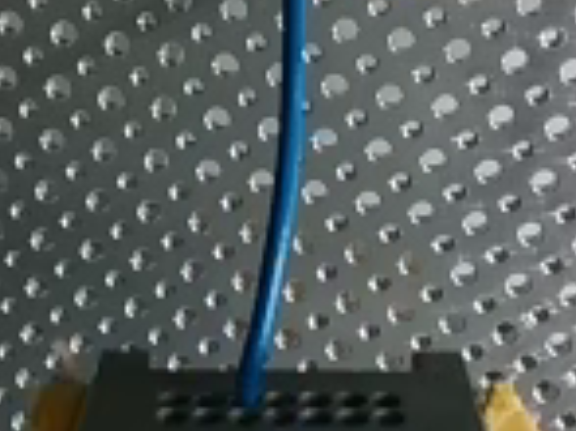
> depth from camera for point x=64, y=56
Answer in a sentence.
The camera is 429 millimeters from point x=64, y=56.
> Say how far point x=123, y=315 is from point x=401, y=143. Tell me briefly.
Approximately 128 millimeters.
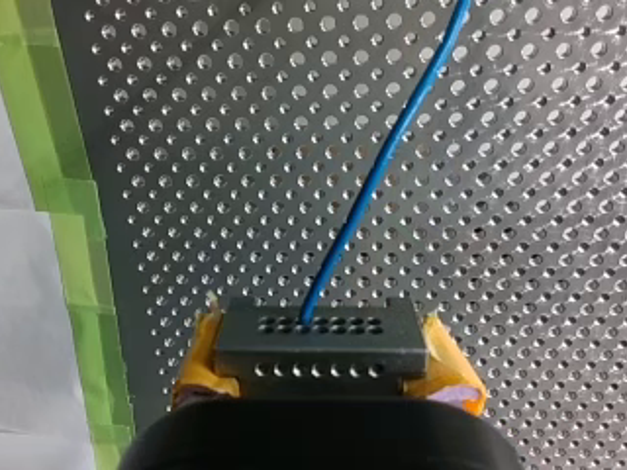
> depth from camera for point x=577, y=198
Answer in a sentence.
The camera is 394 millimeters from point x=577, y=198.
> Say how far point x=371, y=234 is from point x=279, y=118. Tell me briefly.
Approximately 104 millimeters.
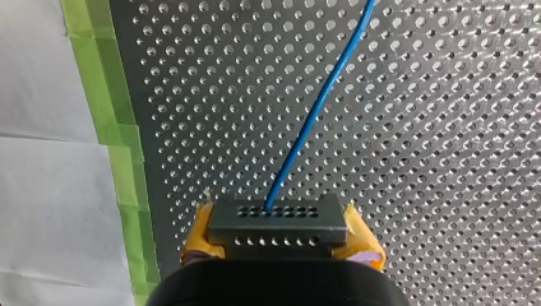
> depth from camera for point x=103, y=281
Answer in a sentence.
The camera is 554 millimeters from point x=103, y=281.
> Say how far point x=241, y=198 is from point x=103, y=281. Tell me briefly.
Approximately 261 millimeters.
